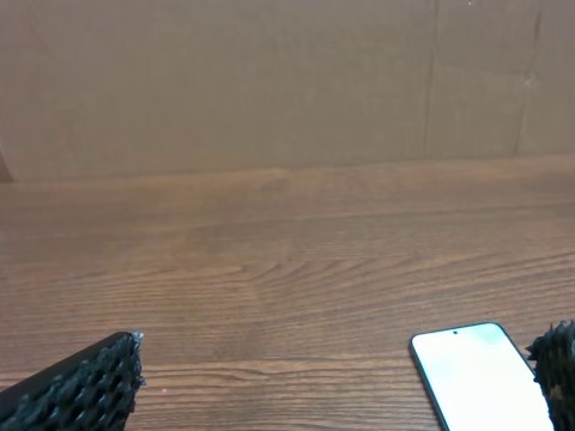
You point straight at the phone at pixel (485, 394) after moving 10.7 cm to the right and 14.9 cm down.
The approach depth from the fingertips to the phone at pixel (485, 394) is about 11.0 cm.
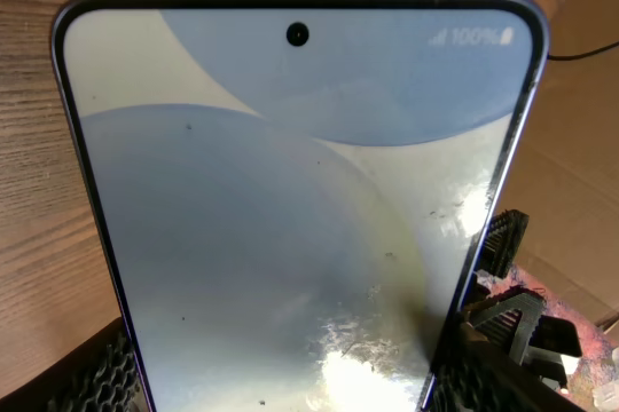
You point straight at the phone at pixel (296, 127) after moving 0.5 cm to the right and 5.6 cm up.
